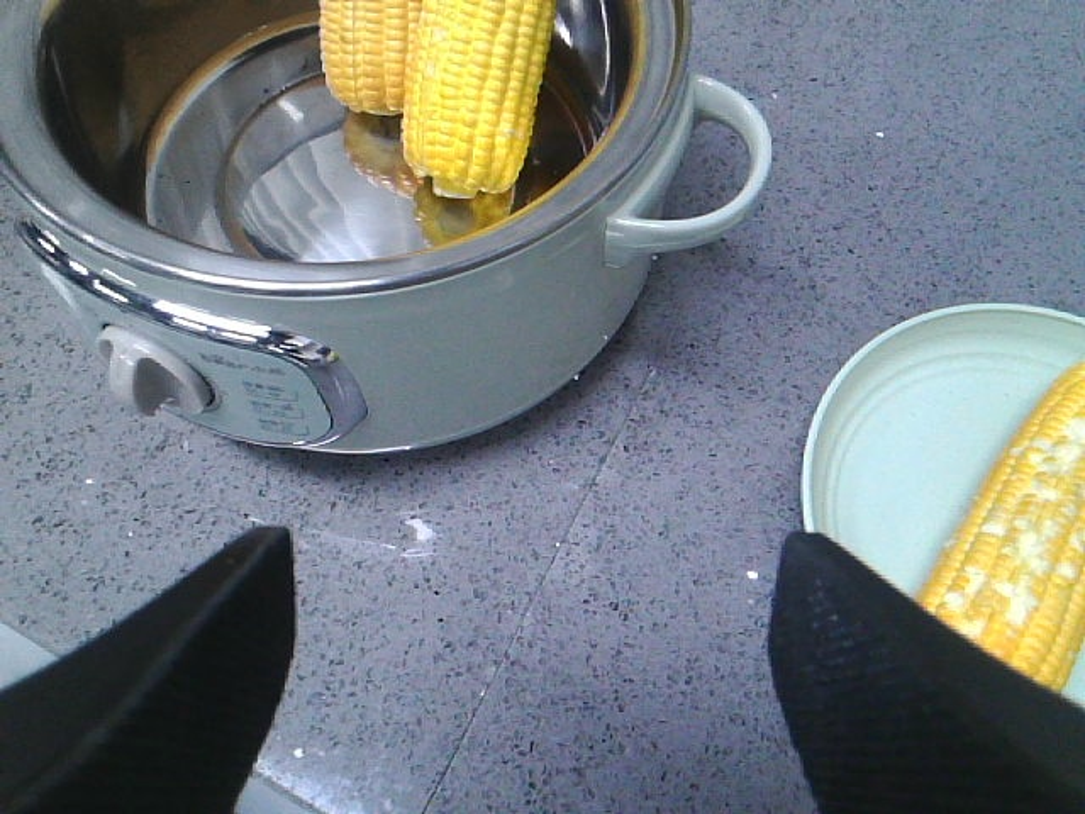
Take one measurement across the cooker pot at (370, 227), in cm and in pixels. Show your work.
Physical size ≈ 22.1 cm
Opposite edges: (17, 227), (731, 227)
Size in the image = 731 − 17 = 714 px
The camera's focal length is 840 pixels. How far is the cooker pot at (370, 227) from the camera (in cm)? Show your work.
Distance from the camera = focal length × physical size / size in the image = 840 × 22.1 / 714 = 26.0 cm
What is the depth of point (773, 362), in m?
0.386
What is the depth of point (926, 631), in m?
0.091
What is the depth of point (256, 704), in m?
0.104
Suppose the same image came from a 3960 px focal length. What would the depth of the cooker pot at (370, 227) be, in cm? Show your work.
Distance from the camera = focal length × physical size / size in the image = 3960 × 22.1 / 714 = 122.6 cm
